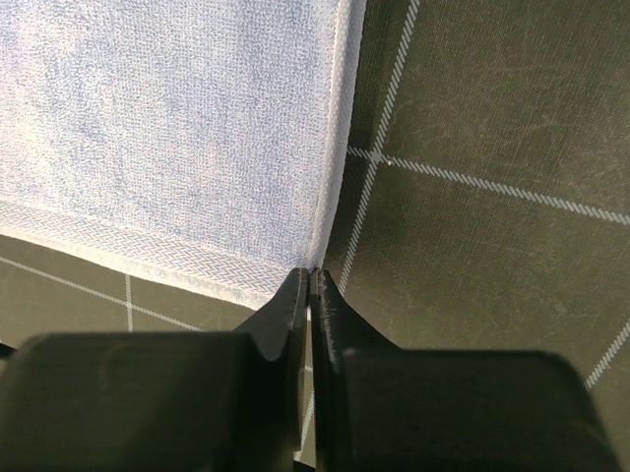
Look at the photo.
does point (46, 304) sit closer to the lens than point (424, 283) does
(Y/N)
N
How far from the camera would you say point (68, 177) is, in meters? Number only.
0.170
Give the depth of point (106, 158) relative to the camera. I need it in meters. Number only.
0.162
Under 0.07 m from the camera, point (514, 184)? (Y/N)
N
